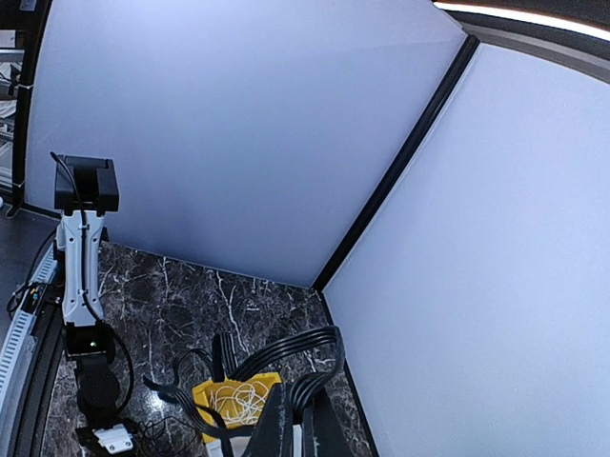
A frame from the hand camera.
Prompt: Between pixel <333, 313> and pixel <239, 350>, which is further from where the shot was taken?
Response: Pixel <333, 313>

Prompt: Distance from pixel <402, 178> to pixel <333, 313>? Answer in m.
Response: Approx. 0.477 m

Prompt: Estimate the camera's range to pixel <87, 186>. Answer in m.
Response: Approx. 0.385 m

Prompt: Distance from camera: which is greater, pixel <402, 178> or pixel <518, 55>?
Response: Pixel <402, 178>

